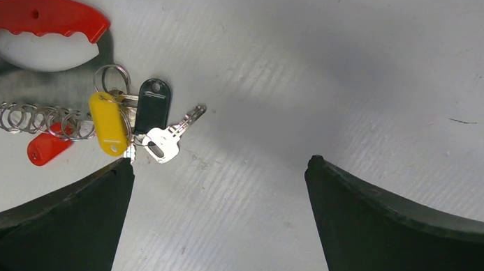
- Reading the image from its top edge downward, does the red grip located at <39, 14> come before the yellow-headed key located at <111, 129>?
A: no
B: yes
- B
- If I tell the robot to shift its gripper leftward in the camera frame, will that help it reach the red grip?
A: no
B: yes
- B
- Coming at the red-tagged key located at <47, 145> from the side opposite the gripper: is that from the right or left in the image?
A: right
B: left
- B
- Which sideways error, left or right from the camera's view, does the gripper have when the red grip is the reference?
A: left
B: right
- B
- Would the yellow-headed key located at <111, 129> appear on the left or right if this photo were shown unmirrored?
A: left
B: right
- A
